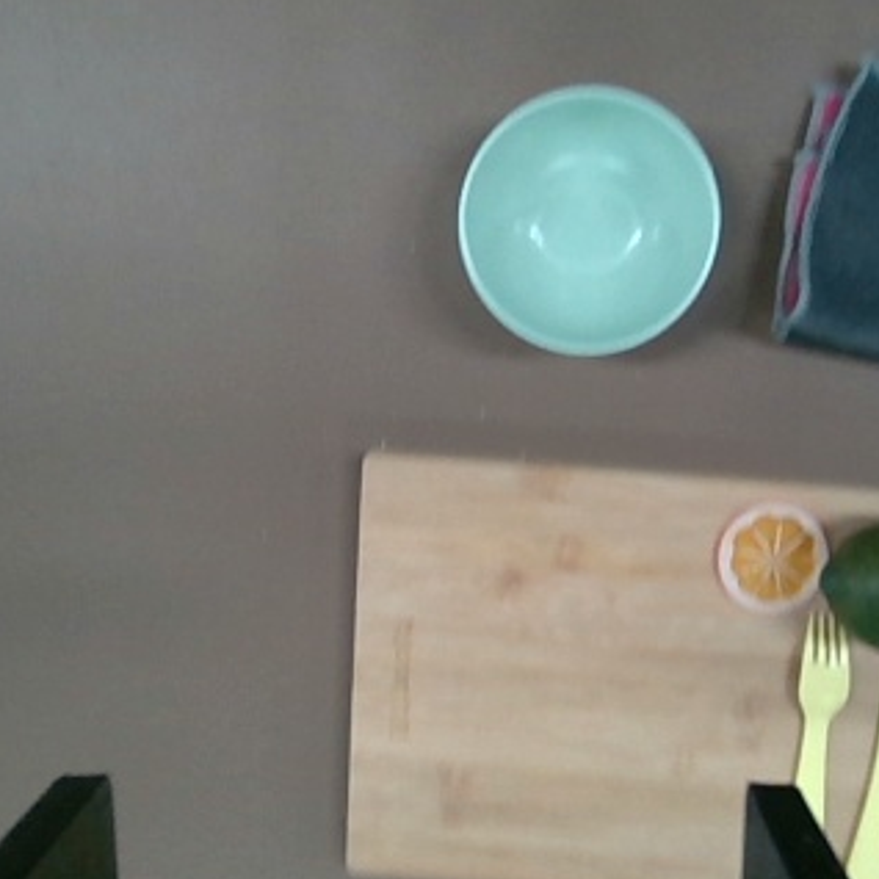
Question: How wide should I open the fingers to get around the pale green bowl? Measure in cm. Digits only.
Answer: 12.0

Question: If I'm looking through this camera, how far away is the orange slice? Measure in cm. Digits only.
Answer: 54.6

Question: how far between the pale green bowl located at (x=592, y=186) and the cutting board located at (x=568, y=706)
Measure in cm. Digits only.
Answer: 27.0

